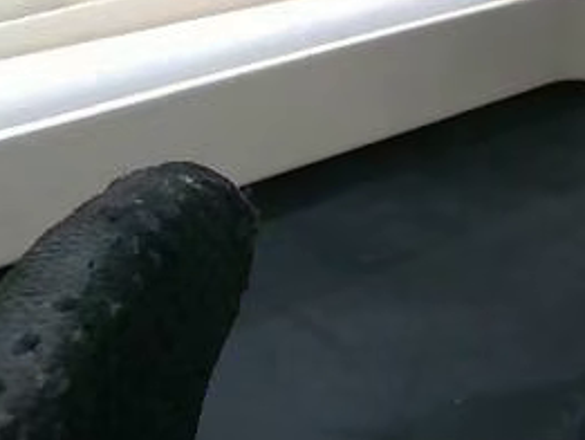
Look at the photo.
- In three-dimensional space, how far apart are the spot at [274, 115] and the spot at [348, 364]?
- 6.9 cm
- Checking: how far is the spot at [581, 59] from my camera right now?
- 28.1 cm
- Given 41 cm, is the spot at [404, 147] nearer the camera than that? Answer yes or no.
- yes
